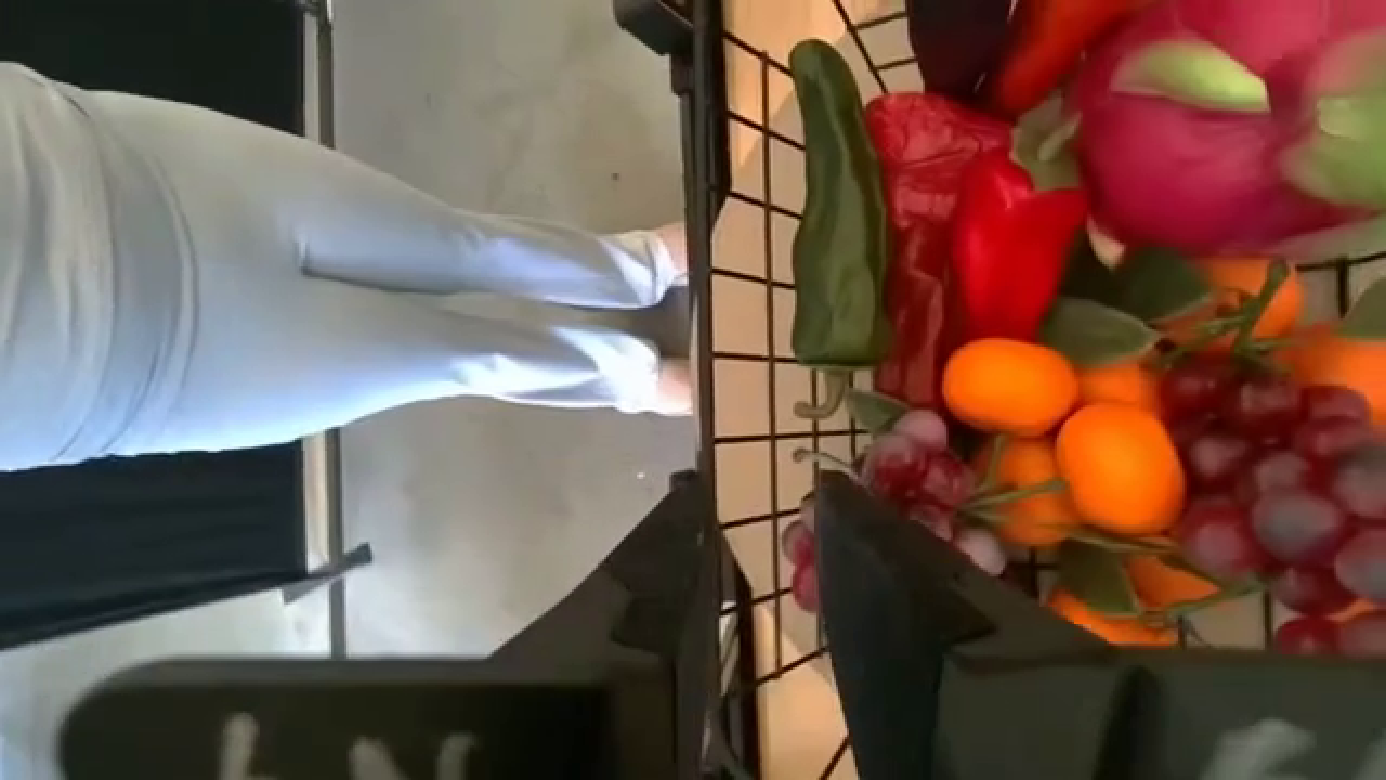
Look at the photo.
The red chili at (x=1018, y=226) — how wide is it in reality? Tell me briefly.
Maybe 3.9 centimetres.
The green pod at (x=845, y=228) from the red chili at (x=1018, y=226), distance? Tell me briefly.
Around 5.6 centimetres, point to point.
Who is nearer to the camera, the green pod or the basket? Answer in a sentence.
The green pod is nearer the lens.
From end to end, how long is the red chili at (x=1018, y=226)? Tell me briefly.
Maybe 5.8 centimetres.
